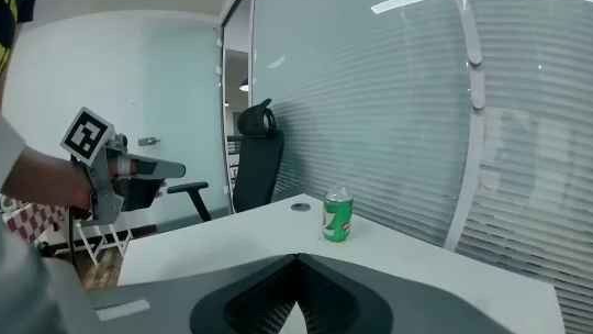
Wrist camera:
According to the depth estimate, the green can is 333 mm from the camera.
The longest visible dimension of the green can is 121 mm.
